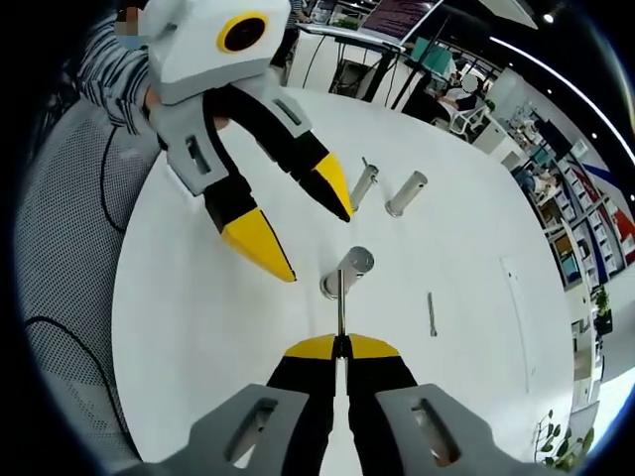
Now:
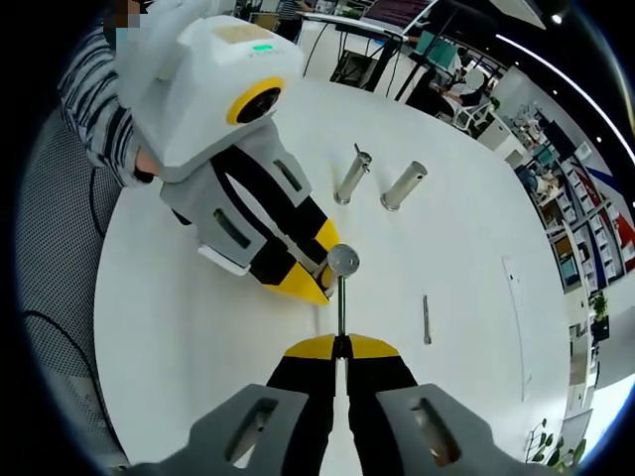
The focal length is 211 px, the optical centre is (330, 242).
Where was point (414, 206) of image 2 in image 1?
[416, 212]
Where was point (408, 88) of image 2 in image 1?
[404, 95]
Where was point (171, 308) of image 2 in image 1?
[195, 311]
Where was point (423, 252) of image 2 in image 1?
[426, 254]
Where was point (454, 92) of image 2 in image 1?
[450, 97]
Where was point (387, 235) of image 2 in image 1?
[393, 239]
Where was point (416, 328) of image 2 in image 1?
[421, 323]
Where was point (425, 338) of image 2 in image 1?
[431, 331]
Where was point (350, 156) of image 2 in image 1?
[359, 168]
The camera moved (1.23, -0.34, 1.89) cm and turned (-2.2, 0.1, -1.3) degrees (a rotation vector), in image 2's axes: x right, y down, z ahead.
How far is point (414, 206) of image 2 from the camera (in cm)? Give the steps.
Same point in image 1: (416, 212)
Lens distortion: small
With the camera's turn undone = (416, 212) rotated by (2.2, -0.1, 1.3) degrees = (417, 206)
Disparity in x = 417 - 414 = 3 px, too small to triangulate
Estimated depth: about 25.7 cm
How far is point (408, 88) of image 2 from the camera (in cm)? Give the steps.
Same point in image 1: (404, 95)
Lens distortion: too large to triangulate
Estimated depth: about 148.8 cm
